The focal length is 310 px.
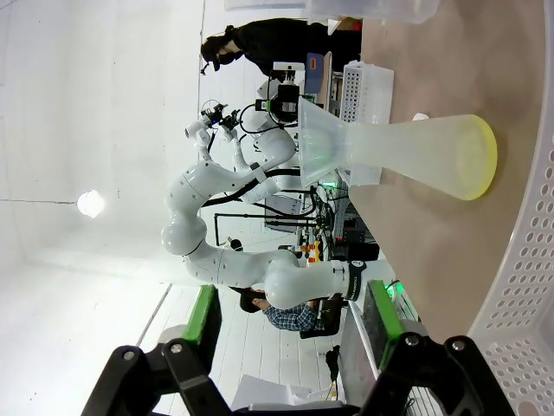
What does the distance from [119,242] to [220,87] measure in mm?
2893

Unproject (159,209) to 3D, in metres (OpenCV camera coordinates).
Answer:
(-1.937, -0.054, 4.905)

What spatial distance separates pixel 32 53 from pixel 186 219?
5157 millimetres

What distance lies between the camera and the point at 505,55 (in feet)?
0.836

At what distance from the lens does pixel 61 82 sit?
12.618ft

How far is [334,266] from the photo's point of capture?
35.92 inches

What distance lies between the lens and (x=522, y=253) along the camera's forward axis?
0.182 meters

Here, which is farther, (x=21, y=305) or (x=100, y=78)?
(x=100, y=78)

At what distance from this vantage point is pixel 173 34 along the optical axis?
12.559ft

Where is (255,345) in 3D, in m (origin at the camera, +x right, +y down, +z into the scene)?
(-0.234, 1.385, 3.089)

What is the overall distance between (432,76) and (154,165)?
469.9 centimetres

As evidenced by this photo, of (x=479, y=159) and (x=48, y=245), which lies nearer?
(x=479, y=159)

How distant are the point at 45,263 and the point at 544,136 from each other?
5.514 m

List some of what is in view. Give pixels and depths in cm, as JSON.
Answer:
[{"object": "flask", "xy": [415, 157], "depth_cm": 30.6}]

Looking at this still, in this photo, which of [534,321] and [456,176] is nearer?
[534,321]

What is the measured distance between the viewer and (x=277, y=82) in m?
0.736

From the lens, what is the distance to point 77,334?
2.934 metres

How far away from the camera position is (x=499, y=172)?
0.290 m
